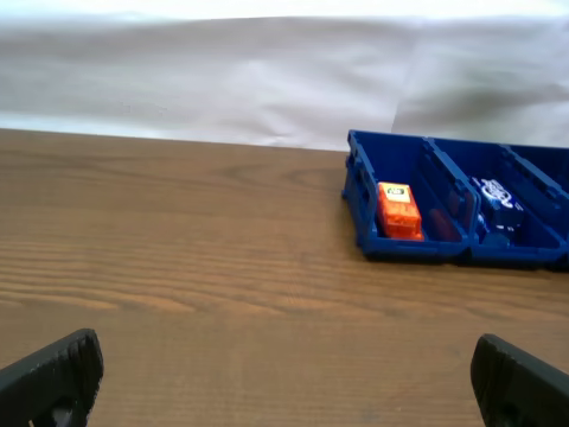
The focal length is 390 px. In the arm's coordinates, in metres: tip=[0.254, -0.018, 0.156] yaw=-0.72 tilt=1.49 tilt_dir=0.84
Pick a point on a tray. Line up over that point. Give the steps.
Tray: pixel (382, 242)
Where the gripper would land: below the picture
Offset right in the picture ≈ 0.098 m
Offset up in the picture ≈ 0.247 m
Picture right, in the arm's axes = (cos(yaw), sin(yaw)) = (cos(-0.72), sin(-0.72)) = (0.752, -0.659)
Picture up, in the arm's axes = (-sin(yaw), cos(yaw)) = (0.659, 0.752)
Move = offset right × picture right + offset up × picture up = 0.098 × (0.752, -0.659) + 0.247 × (0.659, 0.752) = (0.236, 0.121) m
New position = tip + move = (0.254, -0.018) + (0.236, 0.121) = (0.490, 0.103) m
Length of the move = √(0.236² + 0.121²) = 0.265 m
Already lined up (within 0.02 m)? 0.265 ≥ 0.02, so no
